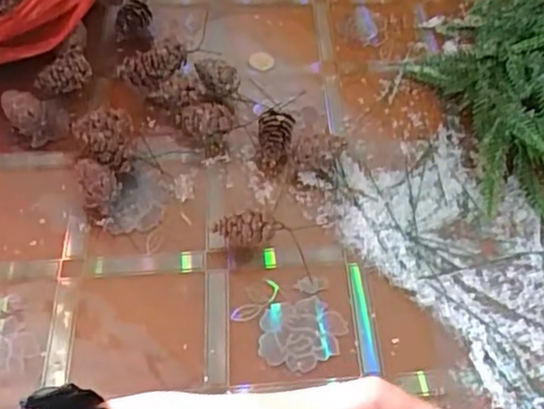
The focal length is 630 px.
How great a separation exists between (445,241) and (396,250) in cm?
3.6

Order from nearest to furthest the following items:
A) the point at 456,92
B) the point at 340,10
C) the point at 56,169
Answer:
1. the point at 56,169
2. the point at 456,92
3. the point at 340,10

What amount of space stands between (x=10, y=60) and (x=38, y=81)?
0.072 feet

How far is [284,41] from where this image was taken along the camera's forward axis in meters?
0.485

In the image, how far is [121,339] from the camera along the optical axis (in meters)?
0.336

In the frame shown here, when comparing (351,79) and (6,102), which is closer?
(6,102)

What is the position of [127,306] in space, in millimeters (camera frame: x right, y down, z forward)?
(-80, 56, 346)

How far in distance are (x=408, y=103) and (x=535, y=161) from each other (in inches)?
3.73

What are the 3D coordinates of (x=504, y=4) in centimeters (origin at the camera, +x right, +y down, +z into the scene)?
(17.1, -14.8, 47.5)

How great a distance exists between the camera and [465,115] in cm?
44.8

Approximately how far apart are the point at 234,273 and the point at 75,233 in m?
0.097

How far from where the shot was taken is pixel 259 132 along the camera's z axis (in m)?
0.413

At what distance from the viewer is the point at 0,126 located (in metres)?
0.413

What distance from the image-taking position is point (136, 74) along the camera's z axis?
0.421 metres

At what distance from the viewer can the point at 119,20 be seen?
0.454 metres

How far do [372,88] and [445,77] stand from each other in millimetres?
55

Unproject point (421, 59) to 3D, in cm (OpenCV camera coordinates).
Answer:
(11.3, -11.0, 48.8)

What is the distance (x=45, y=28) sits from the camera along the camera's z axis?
0.409 meters

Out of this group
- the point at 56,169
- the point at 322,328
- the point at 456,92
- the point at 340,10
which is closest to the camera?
the point at 322,328

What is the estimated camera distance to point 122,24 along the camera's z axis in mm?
452

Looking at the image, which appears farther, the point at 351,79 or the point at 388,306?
the point at 351,79

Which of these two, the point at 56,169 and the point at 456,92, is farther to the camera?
the point at 456,92

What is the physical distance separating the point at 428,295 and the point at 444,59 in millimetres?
205
